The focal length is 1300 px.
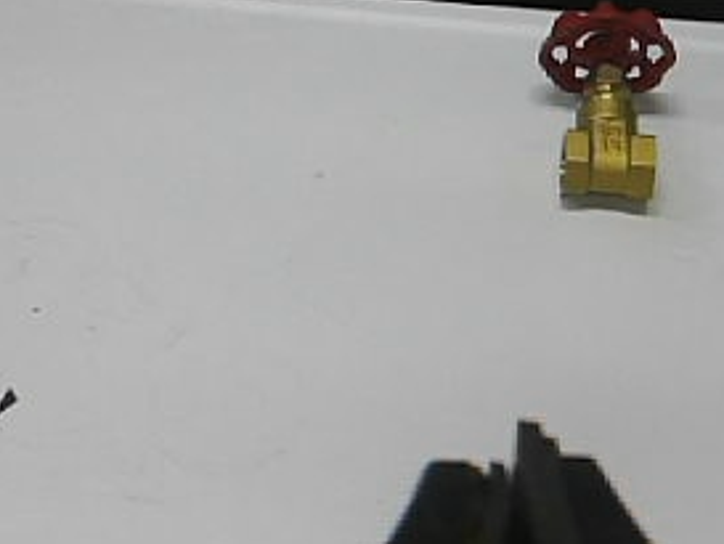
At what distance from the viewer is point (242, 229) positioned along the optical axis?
466mm

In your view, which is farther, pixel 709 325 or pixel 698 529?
pixel 709 325

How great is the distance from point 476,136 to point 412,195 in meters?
0.041

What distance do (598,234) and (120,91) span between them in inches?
7.66

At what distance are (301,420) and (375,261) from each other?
7.2 centimetres

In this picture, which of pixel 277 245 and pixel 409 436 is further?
pixel 277 245

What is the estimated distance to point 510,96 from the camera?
0.518 metres

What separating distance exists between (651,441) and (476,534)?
30.7 cm

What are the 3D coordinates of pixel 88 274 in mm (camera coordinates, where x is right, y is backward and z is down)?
(-91, -451, 1)

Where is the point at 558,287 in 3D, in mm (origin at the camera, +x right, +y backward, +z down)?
(68, -447, 6)

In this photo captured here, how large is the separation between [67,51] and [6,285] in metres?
0.127

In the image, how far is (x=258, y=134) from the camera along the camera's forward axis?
502 mm

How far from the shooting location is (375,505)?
15.24 inches

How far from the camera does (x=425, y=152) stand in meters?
0.495

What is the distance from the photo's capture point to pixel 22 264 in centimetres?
45.5

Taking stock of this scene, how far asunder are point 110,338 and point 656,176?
197mm

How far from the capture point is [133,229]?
0.466 meters

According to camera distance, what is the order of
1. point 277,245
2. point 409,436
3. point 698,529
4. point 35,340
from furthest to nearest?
point 277,245 → point 35,340 → point 409,436 → point 698,529

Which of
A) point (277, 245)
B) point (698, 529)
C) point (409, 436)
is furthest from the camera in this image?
point (277, 245)

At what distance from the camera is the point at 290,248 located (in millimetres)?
460

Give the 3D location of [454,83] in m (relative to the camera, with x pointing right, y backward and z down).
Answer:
(0.037, -0.524, -0.076)

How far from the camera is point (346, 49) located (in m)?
0.539

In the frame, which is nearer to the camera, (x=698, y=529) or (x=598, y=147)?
(x=698, y=529)
